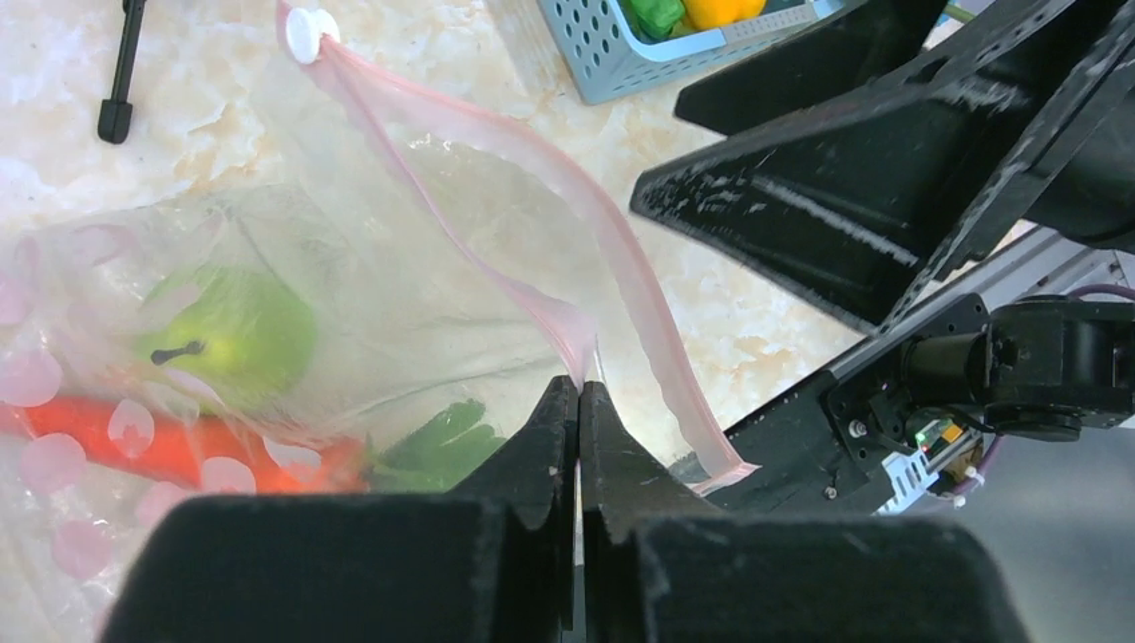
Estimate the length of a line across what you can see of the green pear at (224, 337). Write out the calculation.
Actual size: about 6.4 cm
Edge pixels: (201, 380), (260, 273)
Apparent size = sqrt((260 - 201)^2 + (380 - 273)^2) = 122 px
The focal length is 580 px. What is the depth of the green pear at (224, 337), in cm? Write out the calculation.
Depth = focal length * actual size / apparent size = 580 * 6.4 / 122 = 30.4 cm
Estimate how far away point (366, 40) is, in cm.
35.3
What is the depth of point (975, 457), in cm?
48.5
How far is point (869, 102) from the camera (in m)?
0.136
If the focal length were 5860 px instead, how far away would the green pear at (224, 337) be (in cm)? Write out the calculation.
Depth = focal length * actual size / apparent size = 5860 * 6.4 / 122 = 307.4 cm
